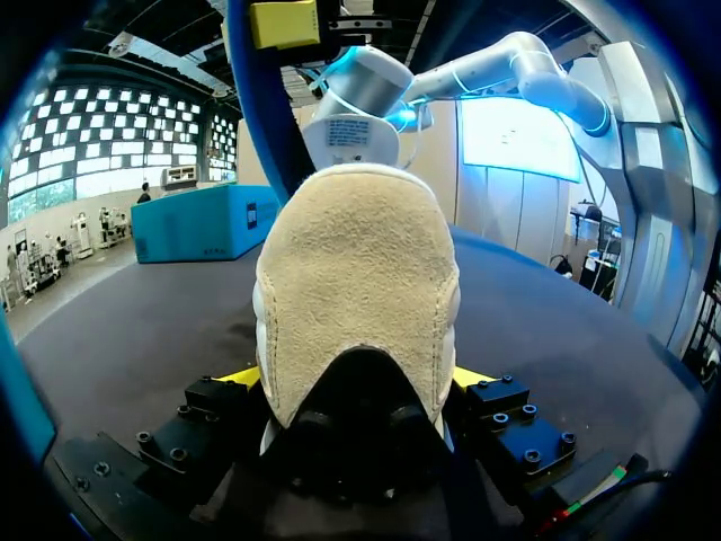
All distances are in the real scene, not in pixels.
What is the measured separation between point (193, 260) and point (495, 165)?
6.769 feet

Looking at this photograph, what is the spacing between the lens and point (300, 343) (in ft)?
0.247

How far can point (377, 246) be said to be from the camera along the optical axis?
0.078 metres

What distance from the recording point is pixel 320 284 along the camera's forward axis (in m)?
0.077

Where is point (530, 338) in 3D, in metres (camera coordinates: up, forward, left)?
(-0.059, 0.178, -0.163)

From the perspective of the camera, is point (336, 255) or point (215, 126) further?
point (215, 126)

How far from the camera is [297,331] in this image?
76 millimetres

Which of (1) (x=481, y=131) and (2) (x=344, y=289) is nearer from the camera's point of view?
(2) (x=344, y=289)

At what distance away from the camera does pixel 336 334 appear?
74 millimetres

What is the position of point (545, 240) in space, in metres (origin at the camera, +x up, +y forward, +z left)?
(0.397, 2.039, -2.096)

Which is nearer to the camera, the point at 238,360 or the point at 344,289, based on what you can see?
the point at 344,289

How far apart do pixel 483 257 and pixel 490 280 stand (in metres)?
0.143

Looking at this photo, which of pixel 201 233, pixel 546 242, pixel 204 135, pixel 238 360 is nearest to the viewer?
pixel 238 360

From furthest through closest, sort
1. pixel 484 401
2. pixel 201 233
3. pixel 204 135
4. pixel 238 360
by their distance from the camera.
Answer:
pixel 204 135
pixel 201 233
pixel 238 360
pixel 484 401

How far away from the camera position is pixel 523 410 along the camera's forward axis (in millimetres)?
62

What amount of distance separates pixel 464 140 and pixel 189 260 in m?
2.124

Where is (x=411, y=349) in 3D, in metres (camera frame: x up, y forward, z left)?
(-0.024, 0.075, -0.018)

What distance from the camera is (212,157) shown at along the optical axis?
464.9 centimetres

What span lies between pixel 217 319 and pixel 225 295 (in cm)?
6.1

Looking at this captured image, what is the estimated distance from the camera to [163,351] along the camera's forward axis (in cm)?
14.9

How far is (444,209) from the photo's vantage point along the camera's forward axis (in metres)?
2.103

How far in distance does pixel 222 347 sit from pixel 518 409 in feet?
0.666

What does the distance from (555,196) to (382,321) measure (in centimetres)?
286.0
